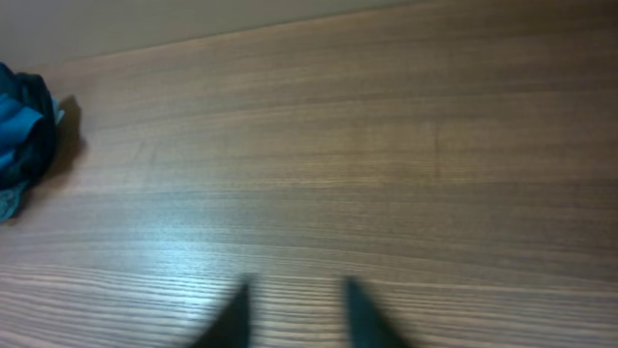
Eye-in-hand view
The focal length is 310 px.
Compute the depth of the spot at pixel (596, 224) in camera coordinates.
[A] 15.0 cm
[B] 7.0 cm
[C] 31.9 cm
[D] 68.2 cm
[C] 31.9 cm
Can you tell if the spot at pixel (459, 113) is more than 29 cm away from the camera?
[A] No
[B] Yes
[B] Yes
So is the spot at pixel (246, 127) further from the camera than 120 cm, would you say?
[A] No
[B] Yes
[A] No
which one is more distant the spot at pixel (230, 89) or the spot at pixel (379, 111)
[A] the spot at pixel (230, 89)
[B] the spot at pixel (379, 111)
[A] the spot at pixel (230, 89)
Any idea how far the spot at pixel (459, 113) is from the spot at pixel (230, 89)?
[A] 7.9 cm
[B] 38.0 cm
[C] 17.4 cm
[B] 38.0 cm
